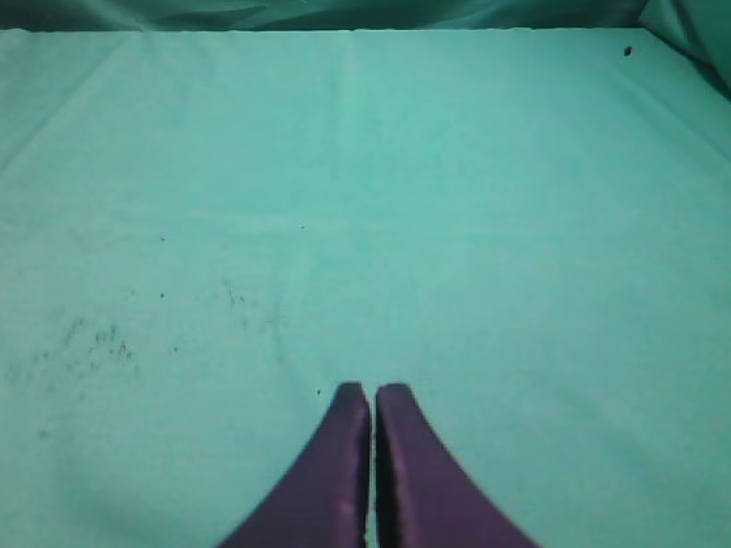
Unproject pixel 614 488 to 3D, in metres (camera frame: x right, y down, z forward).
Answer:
(0.098, 0.085, 0.260)

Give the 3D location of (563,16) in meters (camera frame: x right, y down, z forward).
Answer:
(0.201, -0.263, 0.641)

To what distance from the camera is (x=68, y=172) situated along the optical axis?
459mm

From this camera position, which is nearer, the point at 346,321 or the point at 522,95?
the point at 346,321

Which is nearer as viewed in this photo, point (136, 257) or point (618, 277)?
point (618, 277)

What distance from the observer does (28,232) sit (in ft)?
1.328

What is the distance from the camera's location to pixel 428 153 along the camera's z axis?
46.1 centimetres

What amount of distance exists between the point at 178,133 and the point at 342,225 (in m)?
0.183

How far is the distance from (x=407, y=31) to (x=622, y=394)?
18.49 inches

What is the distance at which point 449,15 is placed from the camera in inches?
26.04

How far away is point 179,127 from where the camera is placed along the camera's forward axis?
1.660 feet

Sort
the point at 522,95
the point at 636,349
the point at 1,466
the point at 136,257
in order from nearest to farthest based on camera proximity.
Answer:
the point at 1,466 < the point at 636,349 < the point at 136,257 < the point at 522,95

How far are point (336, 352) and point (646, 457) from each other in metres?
0.144

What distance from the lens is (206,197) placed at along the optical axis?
0.428 metres

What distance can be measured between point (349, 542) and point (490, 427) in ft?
0.735

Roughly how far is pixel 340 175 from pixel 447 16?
0.316 meters

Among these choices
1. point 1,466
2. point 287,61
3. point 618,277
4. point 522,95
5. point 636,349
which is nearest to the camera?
point 1,466

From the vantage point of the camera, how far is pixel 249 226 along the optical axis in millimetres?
402

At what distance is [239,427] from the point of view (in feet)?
0.943

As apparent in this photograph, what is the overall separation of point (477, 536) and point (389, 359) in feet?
0.797

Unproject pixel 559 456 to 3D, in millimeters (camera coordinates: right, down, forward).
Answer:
(80, 75, 271)

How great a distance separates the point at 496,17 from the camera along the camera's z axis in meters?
0.652

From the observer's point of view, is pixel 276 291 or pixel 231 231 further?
pixel 231 231
